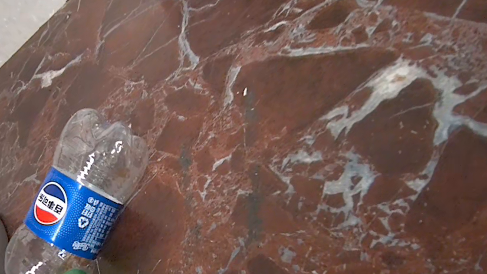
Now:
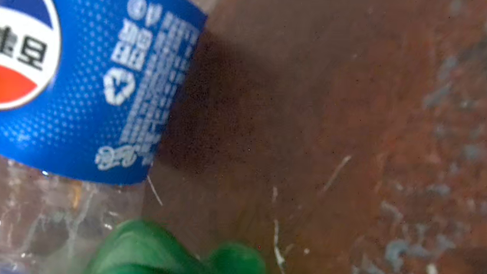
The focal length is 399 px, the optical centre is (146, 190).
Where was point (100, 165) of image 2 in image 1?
[74, 247]
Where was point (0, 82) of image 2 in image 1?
[47, 216]
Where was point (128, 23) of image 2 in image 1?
[87, 204]
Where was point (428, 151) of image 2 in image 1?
[180, 259]
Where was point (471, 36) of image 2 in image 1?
[193, 223]
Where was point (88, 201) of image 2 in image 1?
[69, 260]
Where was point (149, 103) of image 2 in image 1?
[94, 229]
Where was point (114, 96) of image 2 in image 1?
[81, 225]
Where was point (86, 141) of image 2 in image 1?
[70, 238]
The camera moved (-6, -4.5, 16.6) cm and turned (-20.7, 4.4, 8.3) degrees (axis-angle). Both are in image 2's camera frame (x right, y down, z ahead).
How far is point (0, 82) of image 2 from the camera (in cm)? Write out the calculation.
In image 1: (47, 216)
Lens distortion: small, but non-square pixels can throw off triangulation
Depth ≈ 7.9 cm
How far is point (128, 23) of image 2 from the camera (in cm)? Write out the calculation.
In image 1: (87, 204)
Lens distortion: small, but non-square pixels can throw off triangulation
Depth ≈ 7.6 cm
